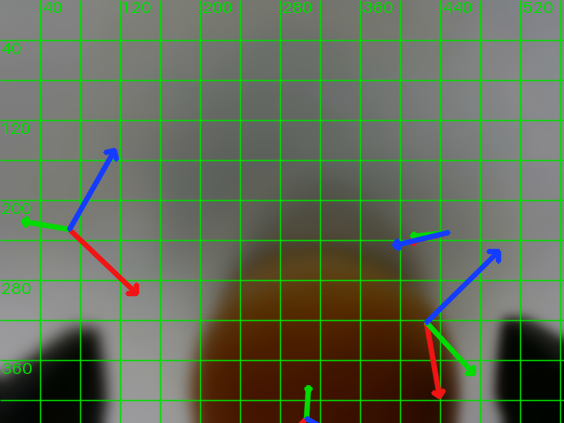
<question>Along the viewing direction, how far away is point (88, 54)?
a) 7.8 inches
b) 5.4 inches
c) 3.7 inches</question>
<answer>b</answer>
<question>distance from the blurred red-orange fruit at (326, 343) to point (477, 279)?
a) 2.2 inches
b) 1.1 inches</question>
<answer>a</answer>
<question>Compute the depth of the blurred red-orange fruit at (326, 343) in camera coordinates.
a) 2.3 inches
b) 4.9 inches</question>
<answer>b</answer>
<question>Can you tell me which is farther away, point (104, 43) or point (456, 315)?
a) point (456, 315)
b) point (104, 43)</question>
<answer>a</answer>
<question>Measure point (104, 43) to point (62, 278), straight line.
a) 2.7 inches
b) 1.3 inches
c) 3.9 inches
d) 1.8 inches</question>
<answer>a</answer>
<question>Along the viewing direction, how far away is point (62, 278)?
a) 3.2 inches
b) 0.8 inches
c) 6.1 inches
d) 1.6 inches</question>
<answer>c</answer>
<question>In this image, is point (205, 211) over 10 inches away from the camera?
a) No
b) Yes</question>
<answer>a</answer>
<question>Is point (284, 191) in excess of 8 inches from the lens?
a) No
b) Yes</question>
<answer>a</answer>
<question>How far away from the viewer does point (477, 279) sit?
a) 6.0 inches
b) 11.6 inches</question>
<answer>a</answer>
